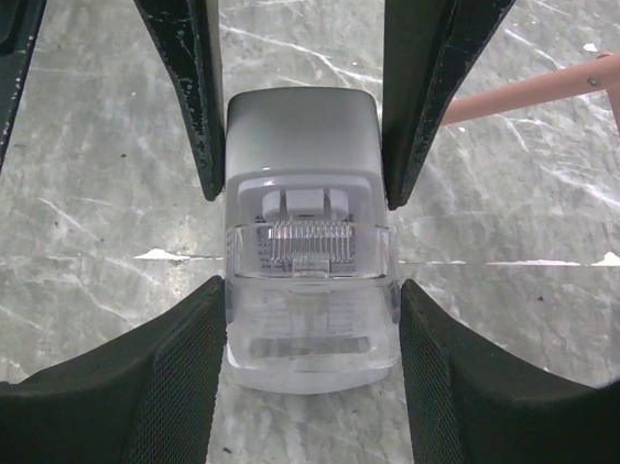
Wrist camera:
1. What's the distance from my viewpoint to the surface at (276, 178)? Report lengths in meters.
The camera is 0.113m from the surface at (276, 178).
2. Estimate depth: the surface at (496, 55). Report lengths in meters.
0.364m, roughly.
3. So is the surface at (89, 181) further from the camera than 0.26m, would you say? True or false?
True.
